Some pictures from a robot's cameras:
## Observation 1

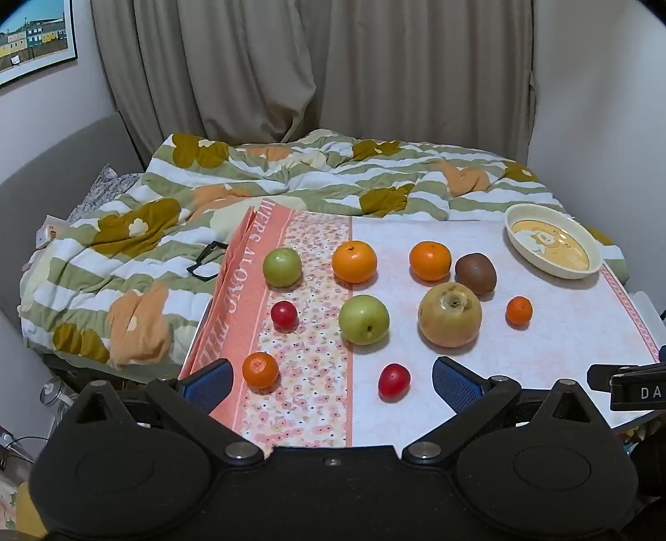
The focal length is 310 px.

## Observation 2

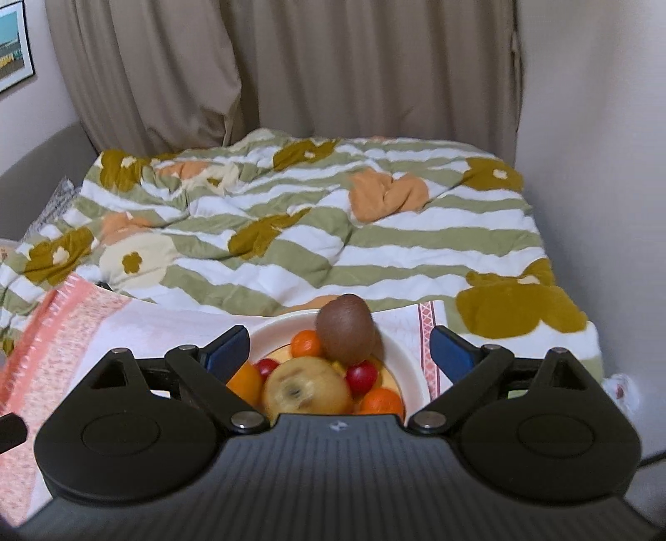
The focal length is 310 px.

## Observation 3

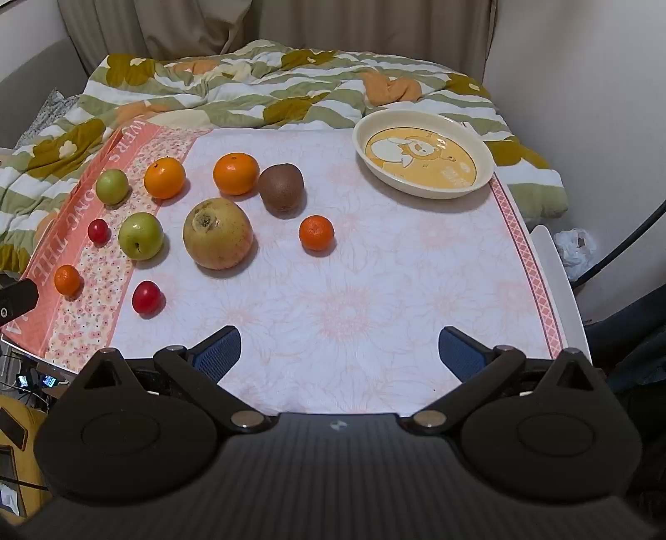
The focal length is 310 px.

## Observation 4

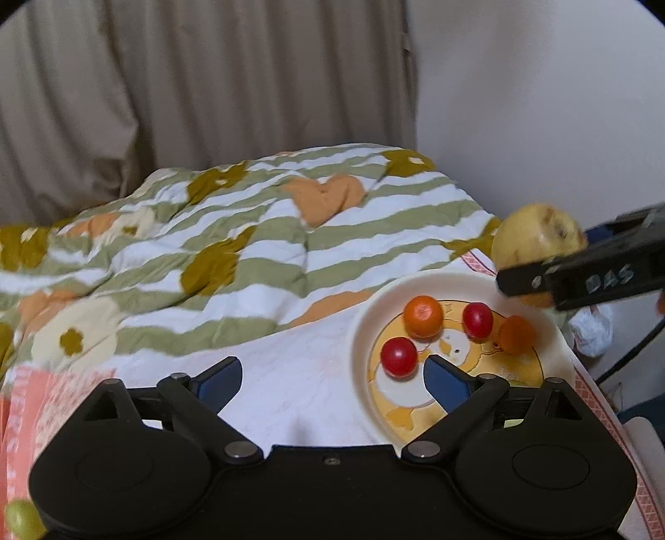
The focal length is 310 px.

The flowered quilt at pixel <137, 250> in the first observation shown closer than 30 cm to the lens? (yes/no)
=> no
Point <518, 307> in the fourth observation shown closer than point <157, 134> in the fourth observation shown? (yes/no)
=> yes
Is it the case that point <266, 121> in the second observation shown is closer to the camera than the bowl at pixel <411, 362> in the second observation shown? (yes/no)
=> no
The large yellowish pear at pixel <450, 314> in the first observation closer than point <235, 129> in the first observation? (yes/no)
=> yes
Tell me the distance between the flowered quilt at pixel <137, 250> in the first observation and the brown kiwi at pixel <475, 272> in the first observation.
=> 91.1 cm
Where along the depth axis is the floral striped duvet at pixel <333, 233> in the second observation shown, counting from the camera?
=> 71.0 cm
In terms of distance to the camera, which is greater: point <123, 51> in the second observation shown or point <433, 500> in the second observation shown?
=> point <123, 51> in the second observation shown
